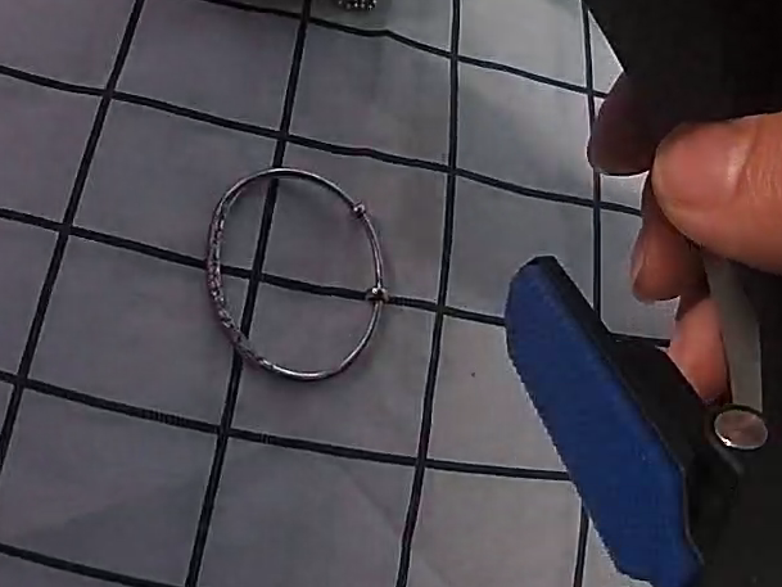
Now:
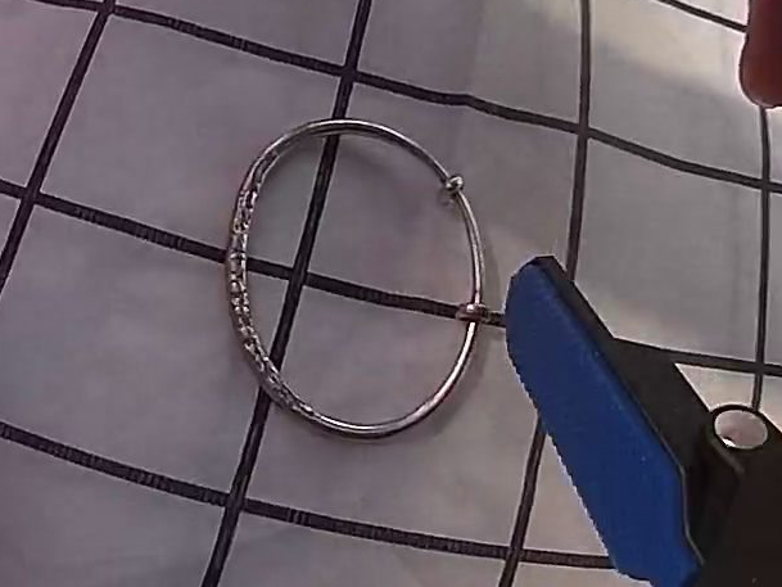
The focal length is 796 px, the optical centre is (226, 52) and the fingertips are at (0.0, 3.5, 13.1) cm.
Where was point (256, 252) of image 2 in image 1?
[226, 261]
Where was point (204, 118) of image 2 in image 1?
[185, 170]
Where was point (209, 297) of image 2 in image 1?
[196, 292]
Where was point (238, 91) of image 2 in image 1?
[207, 150]
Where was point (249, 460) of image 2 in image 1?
[231, 401]
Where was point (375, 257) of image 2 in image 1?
[308, 261]
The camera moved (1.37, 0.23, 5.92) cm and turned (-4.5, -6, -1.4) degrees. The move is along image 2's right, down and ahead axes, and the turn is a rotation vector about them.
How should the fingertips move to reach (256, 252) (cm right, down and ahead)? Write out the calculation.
In image 1: (226, 261)
Lens distortion: small
Without the rotation = (226, 261) rotated by (4.5, 6, 1.4) degrees = (305, 197)
Disparity in y = 197 - 252 = -55 px
Pixels from centre = 197 - 52 = 145 px
Depth = (focal length * move down - pixels from centre * move ahead) / disparity = (796 * 0.23 - 145 * 5.92) / (-55) = (183.08 - 858.4) / (-55) = -675.32 / (-55) = 12.3 cm
Right of the camera = (x - centre x) * depth / focal length = (256 - 226) * 12.3 / 796 = 0.5 cm
Down from the camera = (y - centre y) * depth / focal length = (252 - 52) * 12.3 / 796 = 3.1 cm
Offset = (right, down, depth) - fingertips = (0.5, 3.1, 12.3) - (0.0, 3.5, 13.1) = (0.5, -0.4, -0.8) cm
Between the fingers? yes
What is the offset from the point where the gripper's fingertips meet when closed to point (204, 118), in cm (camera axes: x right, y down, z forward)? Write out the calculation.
In image 1: (185, 170)
Lens distortion: small
Without the rotation = (185, 170) rotated by (4.5, 6, 1.4) degrees = (266, 107)
Disparity in x = 266 - 204 = 62 px
Pixels from centre = 266 - 226 = 40 px
Depth = (focal length * move right - pixels from centre * move ahead) / disparity = (796 * 1.37 - 40 * 5.92) / 62 = (1090.52 - 236.8) / 62 = 853.72 / 62 = 13.8 cm
Right of the camera = (x - centre x) * depth / focal length = (204 - 226) * 13.8 / 796 = -0.4 cm
Down from the camera = (y - centre y) * depth / focal length = (118 - 52) * 13.8 / 796 = 1.1 cm
Offset = (right, down, depth) - fingertips = (-0.4, 1.1, 13.8) - (0.0, 3.5, 13.1) = (-0.4, -2.4, 0.7) cm
Between the fingers? no
